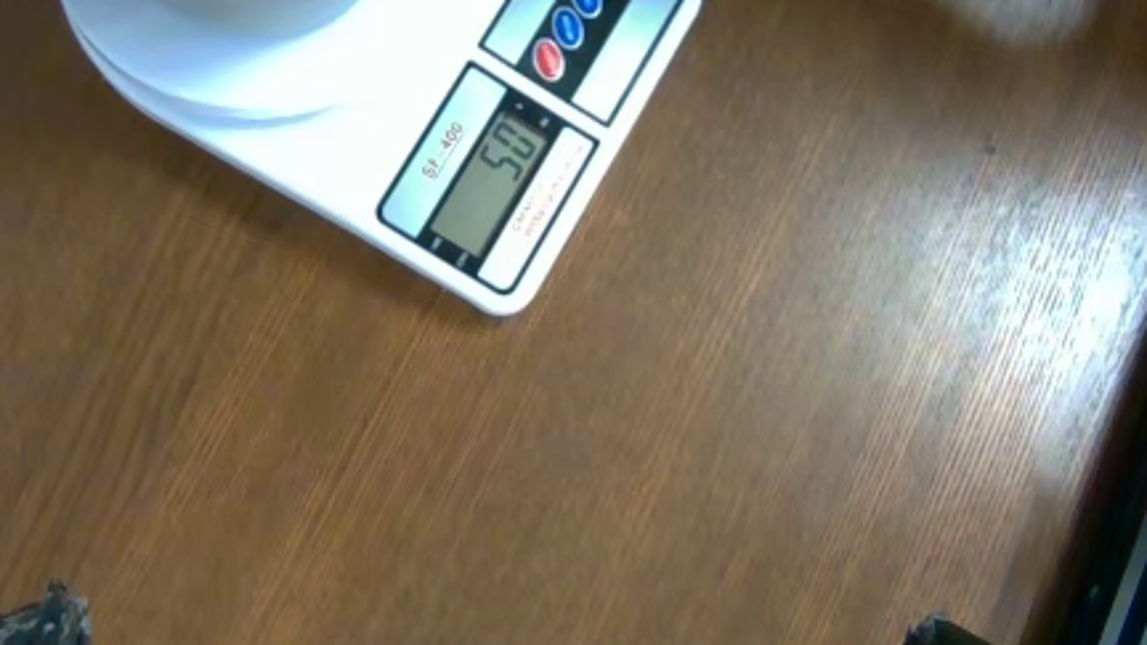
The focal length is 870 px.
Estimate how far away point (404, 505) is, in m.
0.307
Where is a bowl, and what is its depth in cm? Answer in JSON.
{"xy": [296, 6], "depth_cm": 25.9}
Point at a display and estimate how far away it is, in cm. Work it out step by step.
Pixel: (495, 176)
Opposite edges: (455, 242), (526, 124)
Size in pixels = √((526 − 455)² + (242 − 124)²) = 138 px
Physical size ≈ 5.1 cm
Depth = focal length × physical size ÷ size in pixels = 870 × 5.1 ÷ 138 = 32.2 cm
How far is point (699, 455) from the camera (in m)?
0.314
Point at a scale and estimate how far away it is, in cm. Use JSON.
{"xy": [436, 115], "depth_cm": 30.5}
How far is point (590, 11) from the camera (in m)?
0.318
